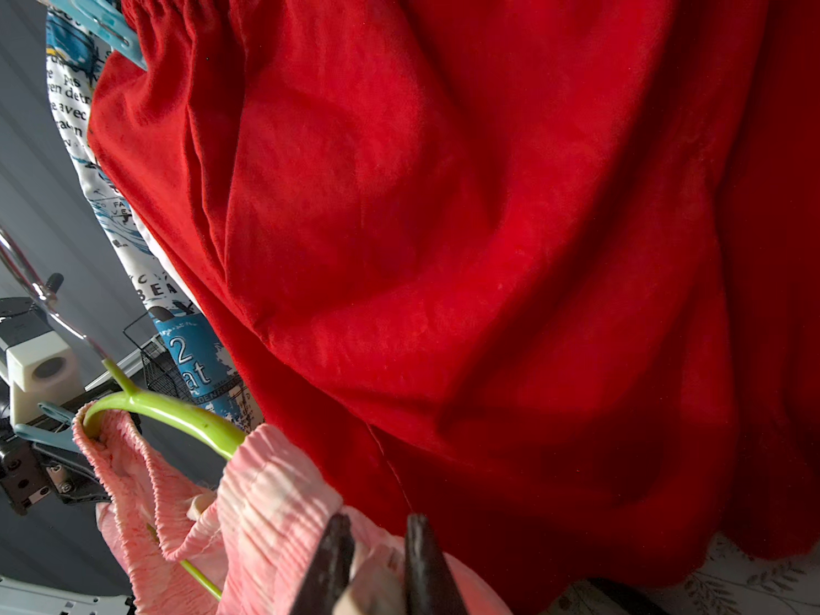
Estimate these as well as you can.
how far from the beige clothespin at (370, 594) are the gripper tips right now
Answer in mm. 29
